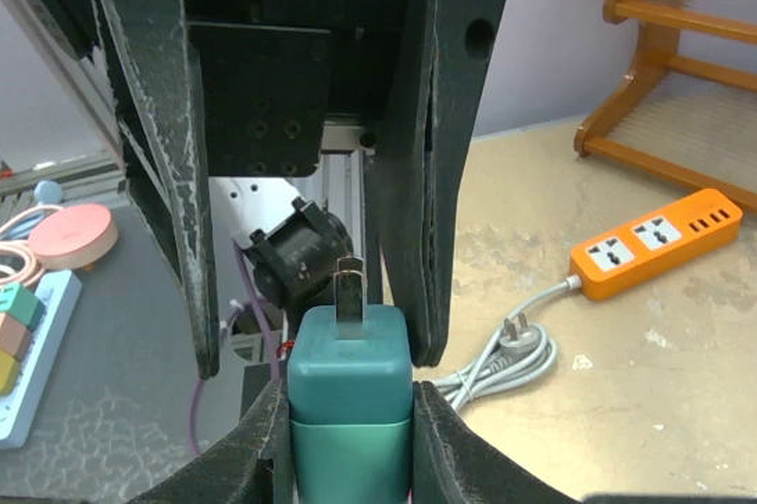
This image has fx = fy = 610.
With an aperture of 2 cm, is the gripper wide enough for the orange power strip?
no
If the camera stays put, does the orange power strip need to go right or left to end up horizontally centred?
left
